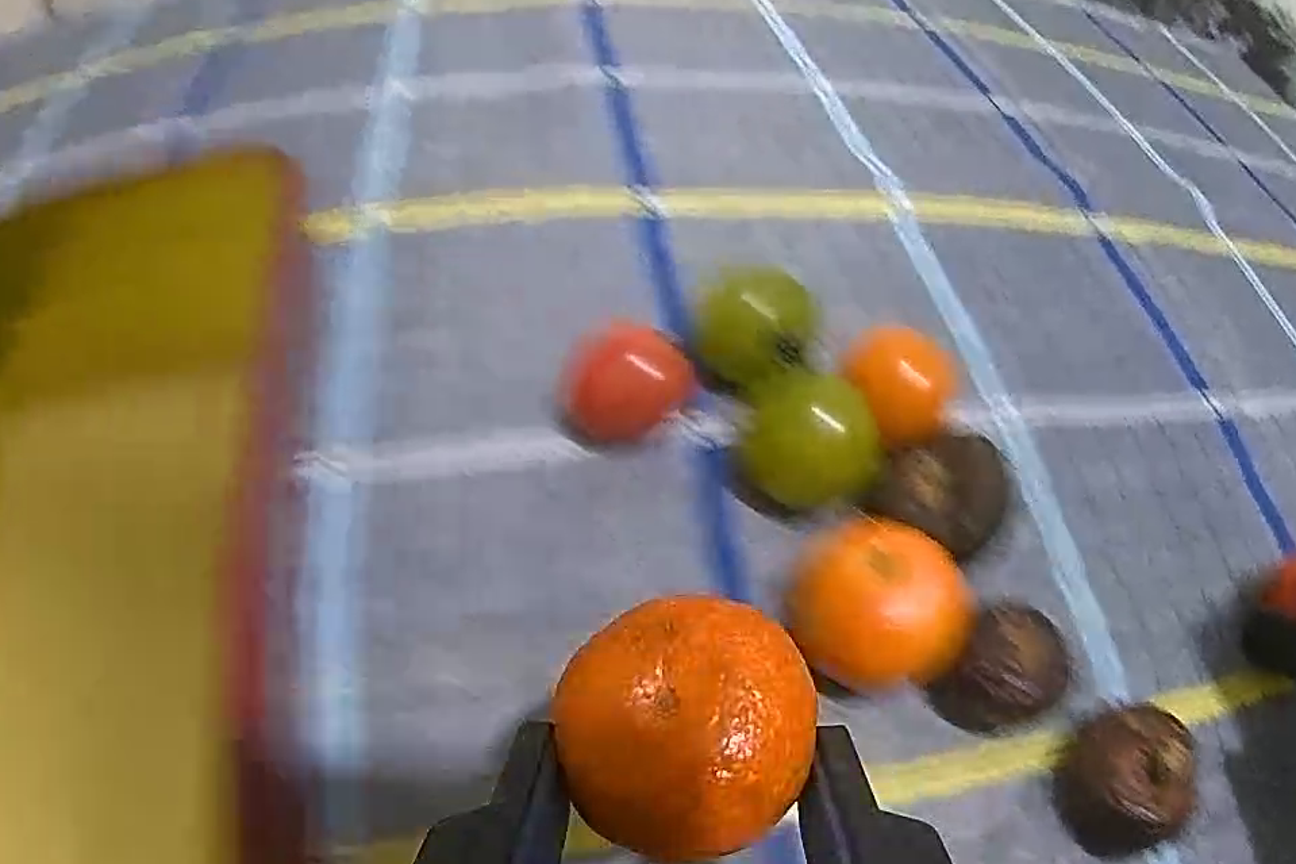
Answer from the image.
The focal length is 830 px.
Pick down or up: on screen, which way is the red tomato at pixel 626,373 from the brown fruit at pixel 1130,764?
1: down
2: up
2
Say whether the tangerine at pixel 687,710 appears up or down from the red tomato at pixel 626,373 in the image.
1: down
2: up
1
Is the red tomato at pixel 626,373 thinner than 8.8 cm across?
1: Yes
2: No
1
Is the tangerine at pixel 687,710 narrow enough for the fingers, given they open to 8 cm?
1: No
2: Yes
2
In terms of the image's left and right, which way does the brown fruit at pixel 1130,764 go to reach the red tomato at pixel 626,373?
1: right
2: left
2
